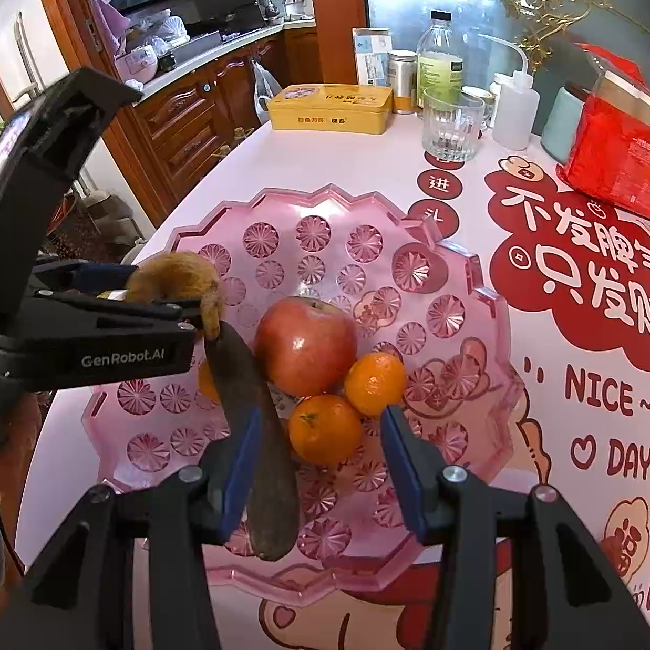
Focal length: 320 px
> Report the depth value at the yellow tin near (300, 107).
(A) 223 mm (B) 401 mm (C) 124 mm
B
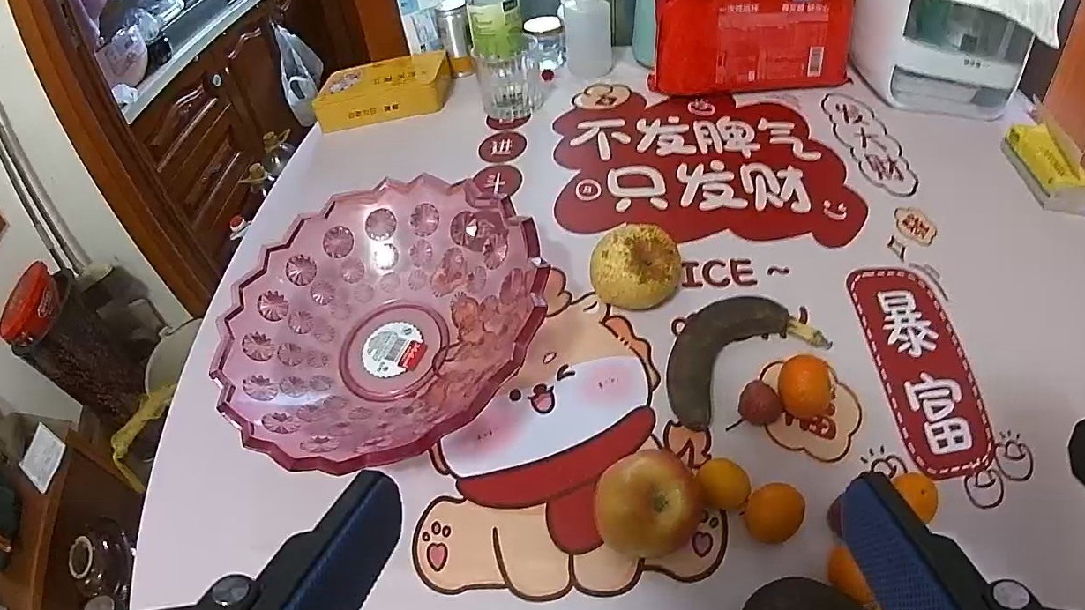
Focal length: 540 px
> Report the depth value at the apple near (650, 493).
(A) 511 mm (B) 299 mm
B
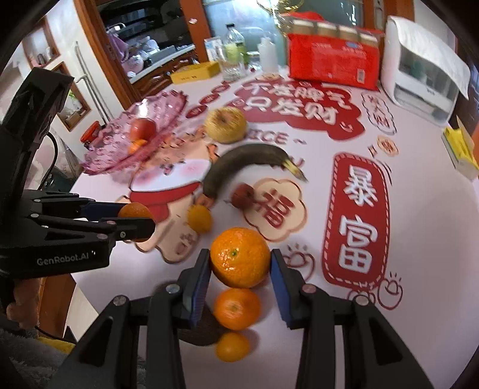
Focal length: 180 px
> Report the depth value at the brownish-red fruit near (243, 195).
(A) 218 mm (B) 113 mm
A
